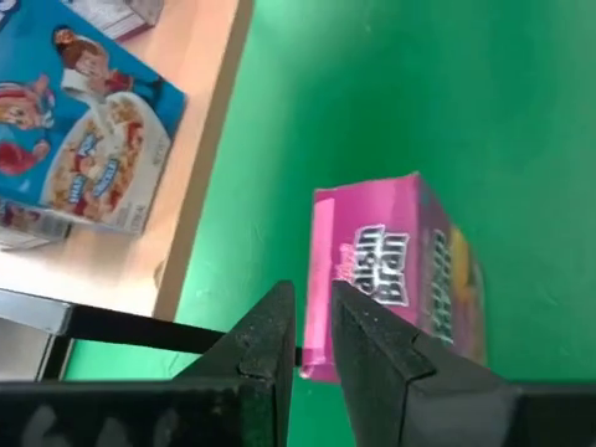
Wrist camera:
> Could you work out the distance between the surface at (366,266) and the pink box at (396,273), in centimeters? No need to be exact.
approximately 1 centimeter
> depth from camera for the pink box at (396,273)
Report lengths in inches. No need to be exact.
approximately 5 inches
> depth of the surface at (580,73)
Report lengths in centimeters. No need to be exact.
approximately 24 centimeters
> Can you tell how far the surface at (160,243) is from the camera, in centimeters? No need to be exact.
approximately 16 centimeters
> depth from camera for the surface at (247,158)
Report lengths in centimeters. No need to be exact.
approximately 37 centimeters
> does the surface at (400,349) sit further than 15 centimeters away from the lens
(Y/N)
N
